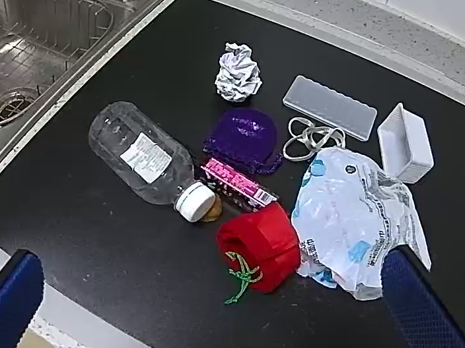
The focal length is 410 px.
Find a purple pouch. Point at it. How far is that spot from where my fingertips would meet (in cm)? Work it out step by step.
Where the fingertips would meet: pixel (206, 244), depth ~ 13.1 cm
Purple pouch: pixel (244, 138), depth ~ 42.1 cm
Forward = object depth - fingertip depth = 42.1 - 13.1 = 29.0 cm
Right of the fingertips ~ 3.8 cm
Down from the fingertips ~ -3.4 cm
Total distance = sqrt(forward**2 + right**2 + down**2) = sqrt(29.0**2 + 3.8**2 + (-3.4)**2) = 29.4 cm
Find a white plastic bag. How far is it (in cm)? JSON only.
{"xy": [354, 213], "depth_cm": 31.3}
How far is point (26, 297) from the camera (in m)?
0.097
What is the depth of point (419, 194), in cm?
40.2
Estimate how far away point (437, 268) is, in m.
0.346
